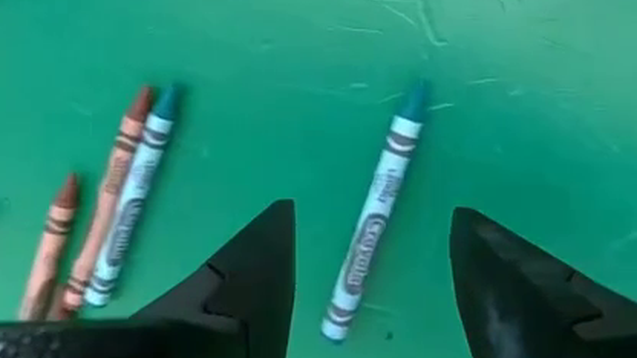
Input: Is the gap between the fingertips and the single blue crayon near (x=374, y=211) smaller than 8 centimetres? Yes or no?
Output: Yes
